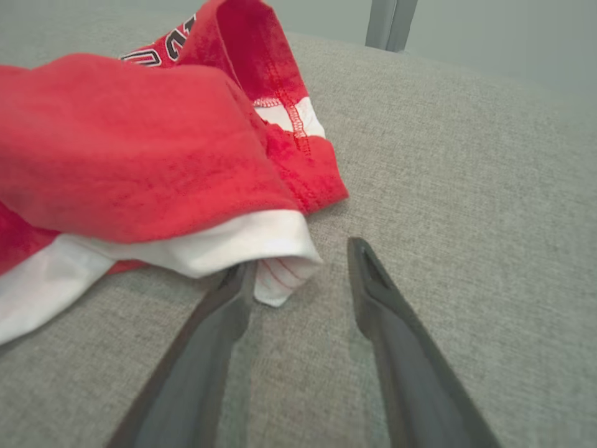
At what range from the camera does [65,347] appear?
104 mm

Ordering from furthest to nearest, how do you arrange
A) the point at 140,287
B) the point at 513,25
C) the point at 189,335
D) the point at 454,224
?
the point at 513,25
the point at 454,224
the point at 140,287
the point at 189,335

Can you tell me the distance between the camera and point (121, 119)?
0.10 m

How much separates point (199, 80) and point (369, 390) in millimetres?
121

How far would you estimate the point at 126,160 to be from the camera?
84 millimetres

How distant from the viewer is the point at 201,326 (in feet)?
0.25

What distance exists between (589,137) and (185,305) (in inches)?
9.90

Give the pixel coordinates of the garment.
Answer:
[79,143]

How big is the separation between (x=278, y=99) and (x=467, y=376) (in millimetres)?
165

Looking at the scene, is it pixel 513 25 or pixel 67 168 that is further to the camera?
pixel 513 25

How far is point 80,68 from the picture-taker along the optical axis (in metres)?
0.11

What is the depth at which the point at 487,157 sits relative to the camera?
0.17m

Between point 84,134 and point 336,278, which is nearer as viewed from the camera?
point 84,134

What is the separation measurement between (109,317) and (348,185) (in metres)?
0.12

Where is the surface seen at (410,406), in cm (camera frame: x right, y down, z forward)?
(2.2, 3.6, 6.1)

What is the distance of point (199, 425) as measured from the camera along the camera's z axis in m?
0.06

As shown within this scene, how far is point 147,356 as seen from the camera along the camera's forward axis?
0.10 meters

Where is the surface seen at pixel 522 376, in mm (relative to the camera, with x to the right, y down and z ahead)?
(74, 51, 102)
